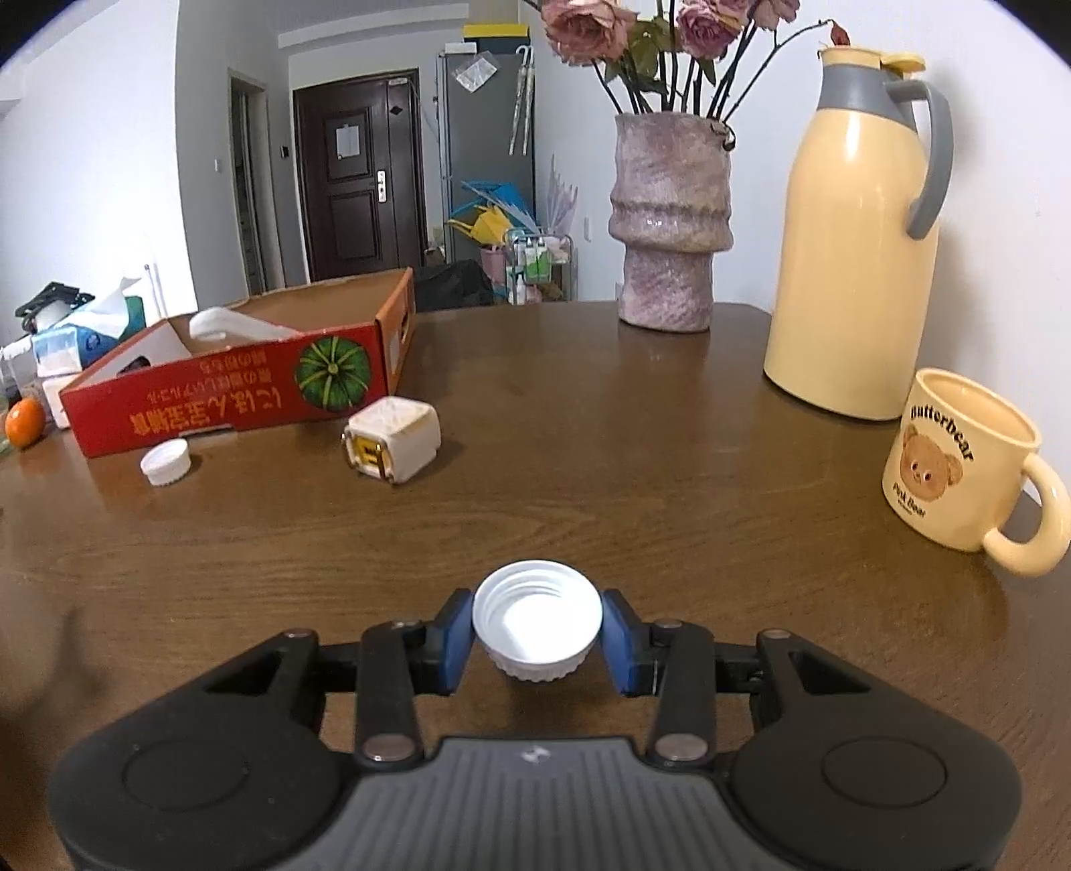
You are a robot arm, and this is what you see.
depth to the small white cube @ <392, 437> = 26.5cm.
the small white cube @ <392, 437> aperture needed = 5.7cm.
the white bottle cap @ <165, 463> observed depth = 27.8cm.
